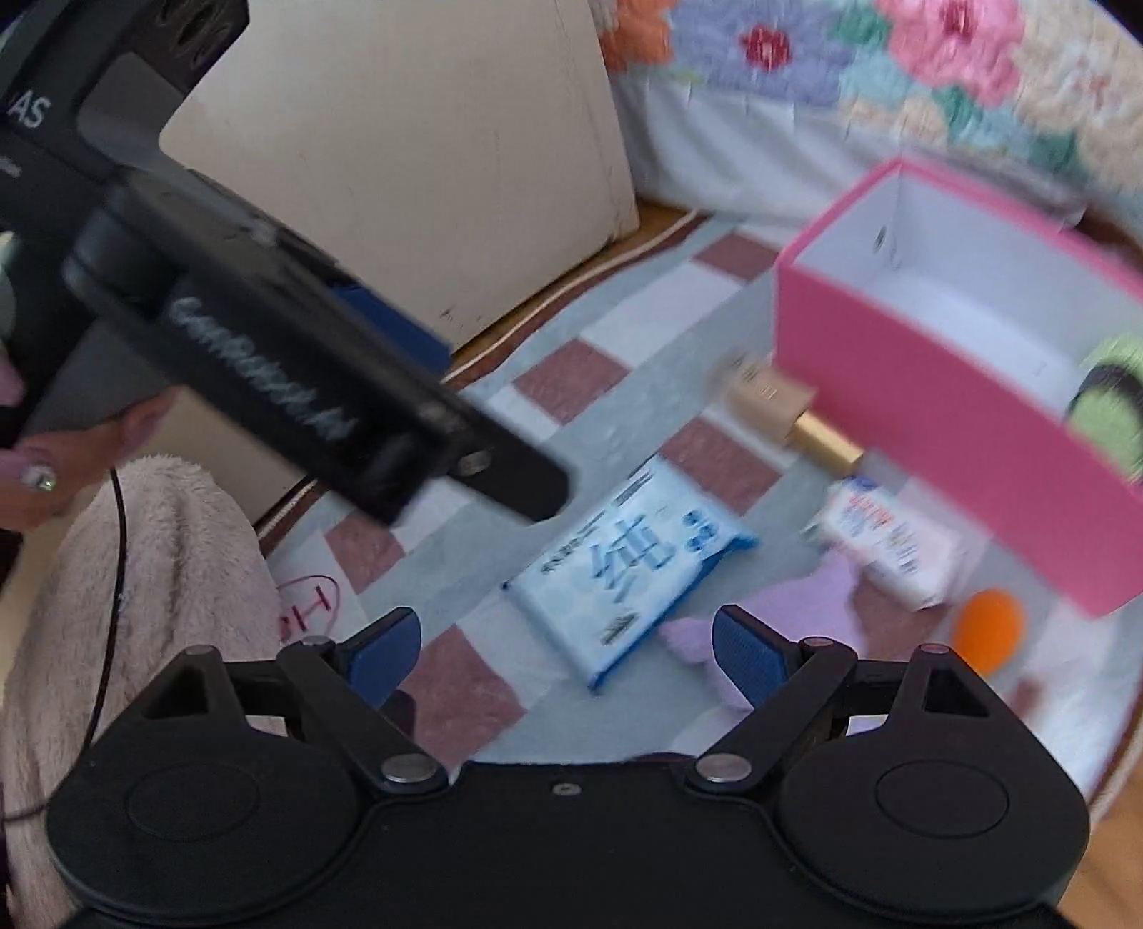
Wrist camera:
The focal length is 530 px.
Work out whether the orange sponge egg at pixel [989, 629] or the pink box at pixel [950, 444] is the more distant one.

The pink box, it's more distant.

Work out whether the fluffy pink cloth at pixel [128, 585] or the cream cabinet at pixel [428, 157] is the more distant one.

The cream cabinet, it's more distant.

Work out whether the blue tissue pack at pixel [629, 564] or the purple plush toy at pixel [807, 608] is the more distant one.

The blue tissue pack, it's more distant.

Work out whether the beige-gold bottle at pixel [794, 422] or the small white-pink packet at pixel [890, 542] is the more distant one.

The beige-gold bottle, it's more distant.

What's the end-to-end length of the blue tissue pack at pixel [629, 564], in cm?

It's 11.3 centimetres long.

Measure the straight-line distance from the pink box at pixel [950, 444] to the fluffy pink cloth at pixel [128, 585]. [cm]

43.7 centimetres

